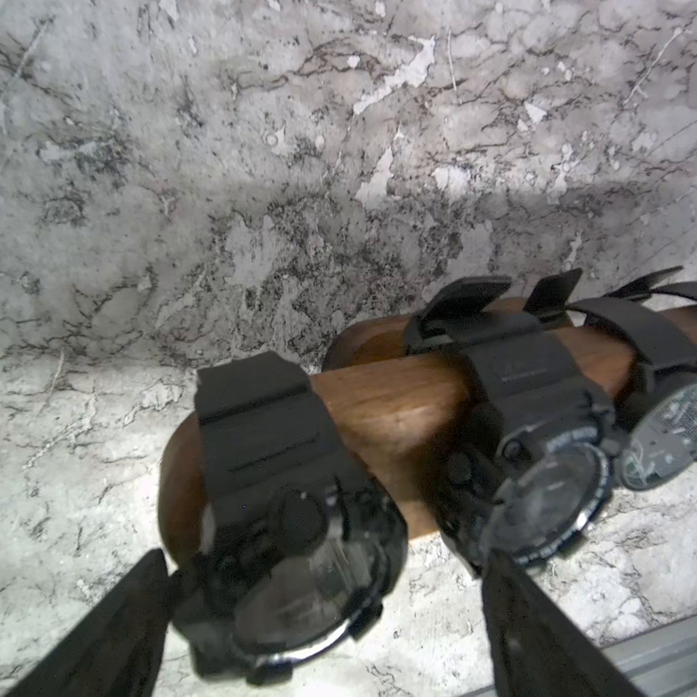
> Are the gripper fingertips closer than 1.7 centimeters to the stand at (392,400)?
No.
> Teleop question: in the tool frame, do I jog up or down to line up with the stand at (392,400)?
Up.
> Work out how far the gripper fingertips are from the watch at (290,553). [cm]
Around 2.3 centimeters.
